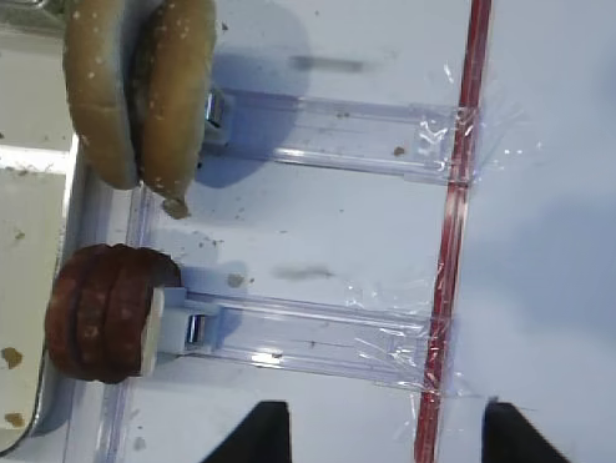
Sideways move to line up with the patties at <104, 313>, please. Answer in m.
=> 0.122 meters to the left
how far ahead along the gripper direction is the patties at <104, 313>
Answer in m.
=> 0.139 meters
